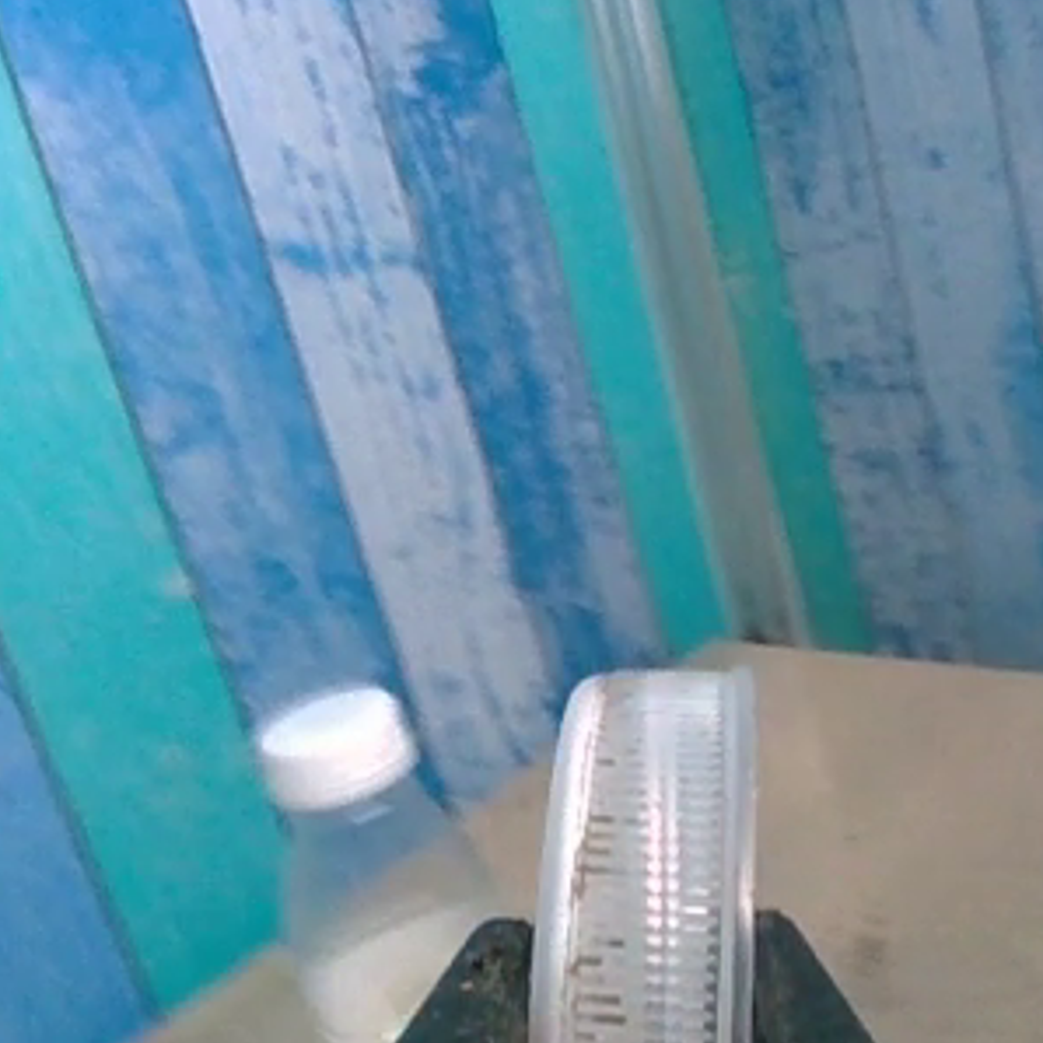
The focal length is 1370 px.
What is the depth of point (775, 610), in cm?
92.0
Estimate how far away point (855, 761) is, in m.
0.695
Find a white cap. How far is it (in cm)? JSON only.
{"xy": [334, 747], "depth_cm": 36.1}
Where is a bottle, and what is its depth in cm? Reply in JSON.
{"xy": [390, 894], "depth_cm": 37.3}
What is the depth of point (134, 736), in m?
0.637
